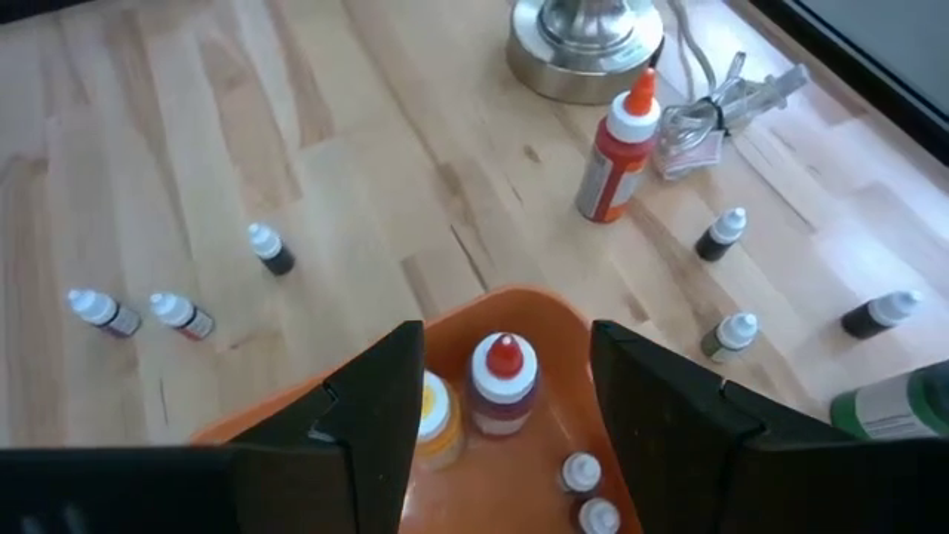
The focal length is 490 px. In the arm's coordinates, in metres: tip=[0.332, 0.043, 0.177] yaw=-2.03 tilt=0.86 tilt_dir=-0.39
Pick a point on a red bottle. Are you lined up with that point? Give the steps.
Red bottle: at (625, 141)
Going straight down, the gripper lands at: (518, 454)
Error right in the picture ~ 0.067 m
Error up in the picture ~ 0.157 m
Picture right, in the arm's axes = (cos(yaw), sin(yaw)) = (cos(-2.03), sin(-2.03)) = (-0.443, -0.896)
Picture up, in the arm's axes = (-sin(yaw), cos(yaw)) = (0.896, -0.443)
Move = error right * picture right + error up * picture up = 0.067 * (-0.443, -0.896) + 0.157 * (0.896, -0.443) = (0.111, -0.130) m
Target = tip + move = (0.332, 0.043) + (0.111, -0.130) = (0.443, -0.087) m
Length of the move = sqrt(0.111**2 + (-0.130)**2) = 0.171 m
Lined up (within 0.02 m)? 0.171 >= 0.02, so no
